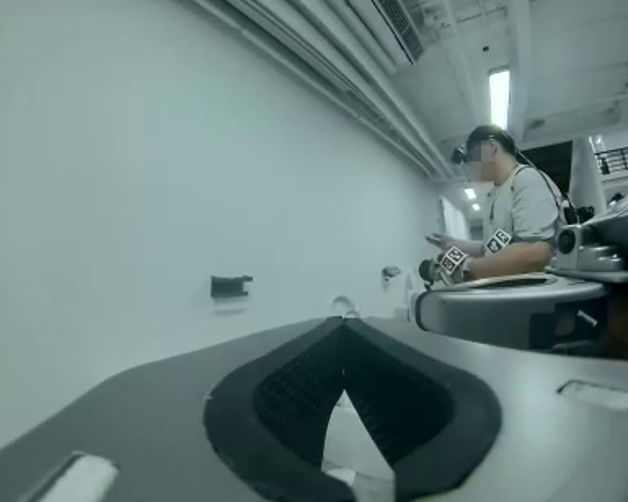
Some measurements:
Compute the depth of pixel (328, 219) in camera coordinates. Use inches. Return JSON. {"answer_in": 69.7}
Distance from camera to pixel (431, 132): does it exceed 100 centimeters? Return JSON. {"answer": true}
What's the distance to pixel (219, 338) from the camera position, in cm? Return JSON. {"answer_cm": 112.9}
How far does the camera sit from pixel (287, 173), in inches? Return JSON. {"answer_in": 57.6}
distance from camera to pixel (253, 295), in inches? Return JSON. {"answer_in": 50.4}
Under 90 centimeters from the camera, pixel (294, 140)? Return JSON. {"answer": false}
